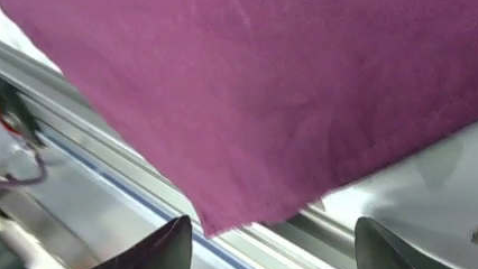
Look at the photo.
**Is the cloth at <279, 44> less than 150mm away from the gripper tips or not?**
Yes.

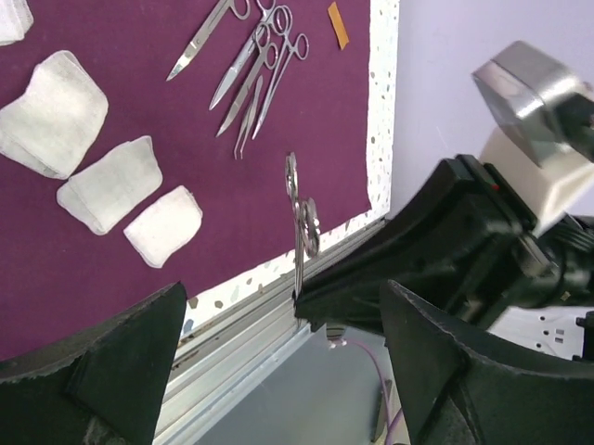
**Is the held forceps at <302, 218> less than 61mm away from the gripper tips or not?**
Yes.

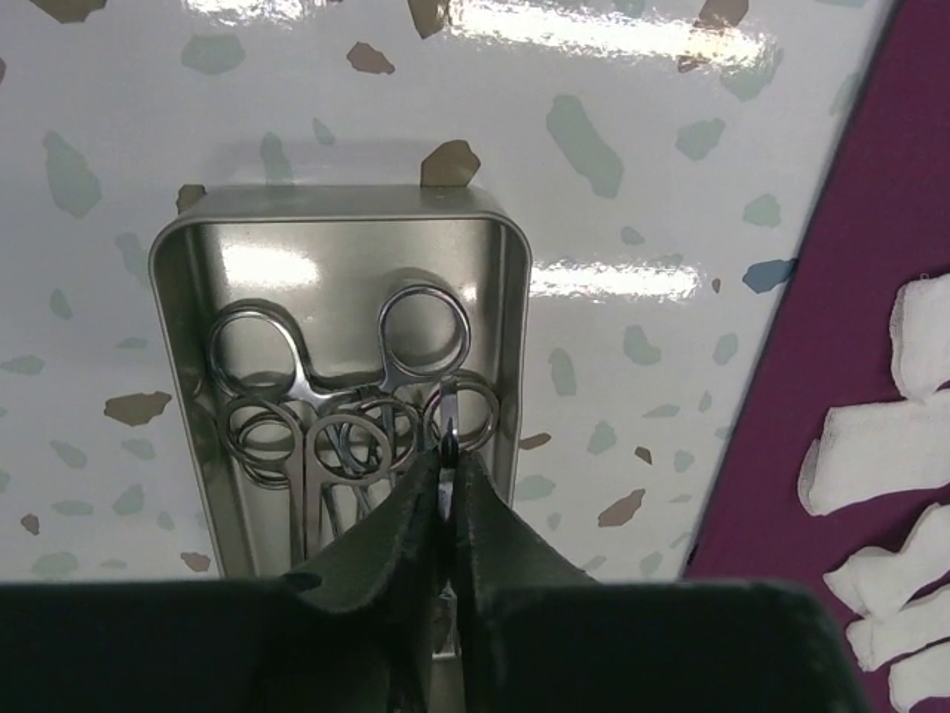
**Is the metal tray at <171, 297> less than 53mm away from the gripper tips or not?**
No.

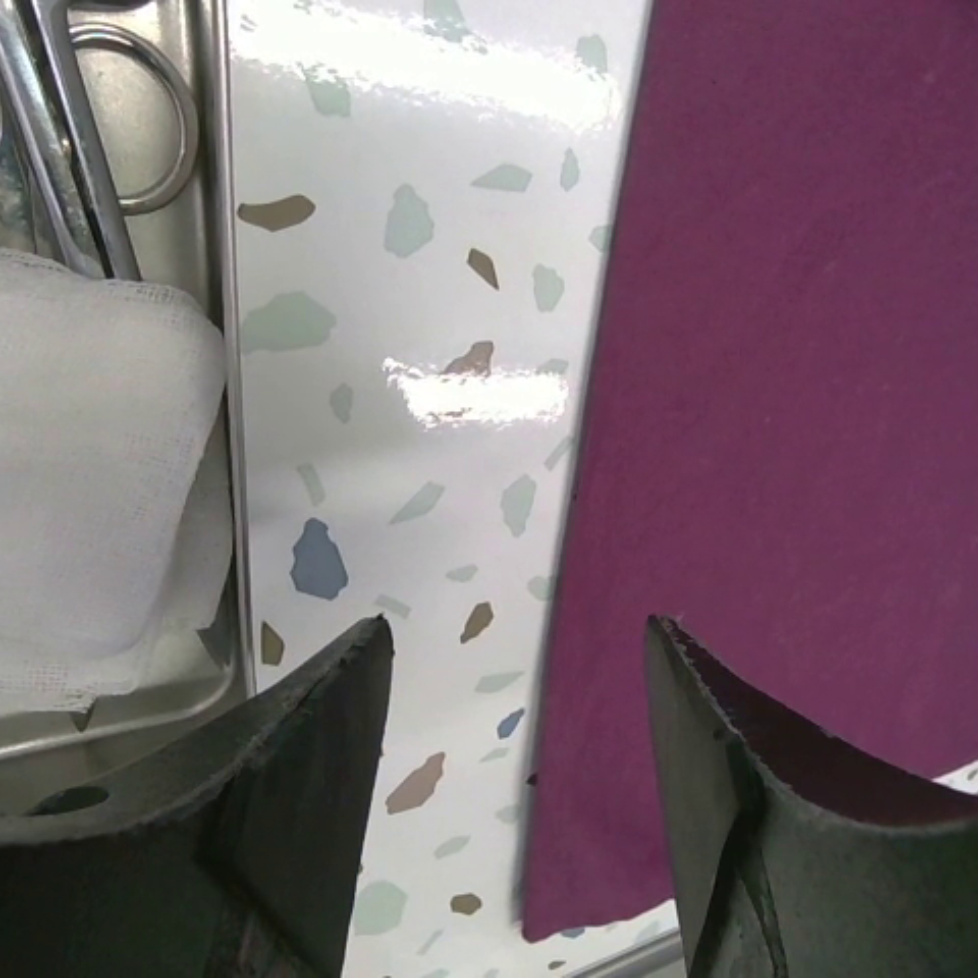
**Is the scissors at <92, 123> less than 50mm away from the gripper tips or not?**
No.

